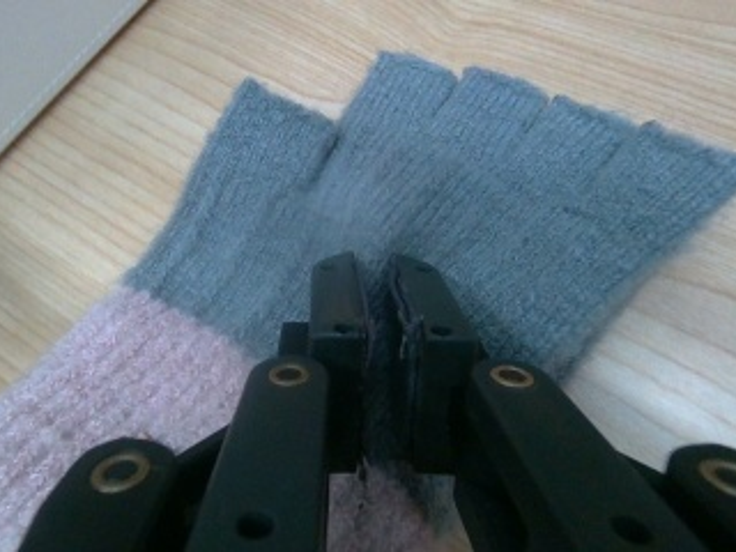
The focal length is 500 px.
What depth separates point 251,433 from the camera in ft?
0.193

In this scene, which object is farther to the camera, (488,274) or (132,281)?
(132,281)

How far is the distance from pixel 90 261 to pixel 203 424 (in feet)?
0.238

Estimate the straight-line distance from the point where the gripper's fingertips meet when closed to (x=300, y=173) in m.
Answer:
0.043

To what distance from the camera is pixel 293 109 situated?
147mm

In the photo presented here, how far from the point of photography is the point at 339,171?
131 mm

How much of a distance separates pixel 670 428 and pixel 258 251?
104 mm

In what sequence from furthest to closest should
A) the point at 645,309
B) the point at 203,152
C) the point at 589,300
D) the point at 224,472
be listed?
the point at 203,152 > the point at 645,309 > the point at 589,300 > the point at 224,472

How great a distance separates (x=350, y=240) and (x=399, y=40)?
0.085 metres

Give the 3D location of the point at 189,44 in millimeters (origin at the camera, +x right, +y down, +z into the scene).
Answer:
(-63, -81, 170)

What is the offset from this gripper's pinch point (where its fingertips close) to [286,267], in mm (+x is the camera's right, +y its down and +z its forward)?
(-17, -10, 3)

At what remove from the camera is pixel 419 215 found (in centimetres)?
12.0

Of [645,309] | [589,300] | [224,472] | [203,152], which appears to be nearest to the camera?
[224,472]

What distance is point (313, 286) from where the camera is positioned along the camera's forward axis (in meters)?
0.090

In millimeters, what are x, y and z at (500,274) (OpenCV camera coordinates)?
(28, 0, 111)

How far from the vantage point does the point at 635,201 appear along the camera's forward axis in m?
0.115

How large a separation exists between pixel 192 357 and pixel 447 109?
0.092 meters

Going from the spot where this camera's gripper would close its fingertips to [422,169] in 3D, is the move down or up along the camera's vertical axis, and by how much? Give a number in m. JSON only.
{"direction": "up", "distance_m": 0.035}

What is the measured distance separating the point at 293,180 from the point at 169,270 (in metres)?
0.040

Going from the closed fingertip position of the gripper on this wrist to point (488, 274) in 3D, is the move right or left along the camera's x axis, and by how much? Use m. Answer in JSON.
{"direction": "right", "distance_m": 0.028}

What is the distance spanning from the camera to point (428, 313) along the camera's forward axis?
0.273 ft

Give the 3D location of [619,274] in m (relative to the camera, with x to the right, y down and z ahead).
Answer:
(0.052, 0.000, 0.110)

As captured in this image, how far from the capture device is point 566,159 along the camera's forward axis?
0.399 feet

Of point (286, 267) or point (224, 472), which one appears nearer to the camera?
point (224, 472)

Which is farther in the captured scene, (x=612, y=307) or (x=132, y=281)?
(x=132, y=281)

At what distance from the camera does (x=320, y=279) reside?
9.2 cm

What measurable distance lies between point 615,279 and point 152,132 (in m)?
0.139
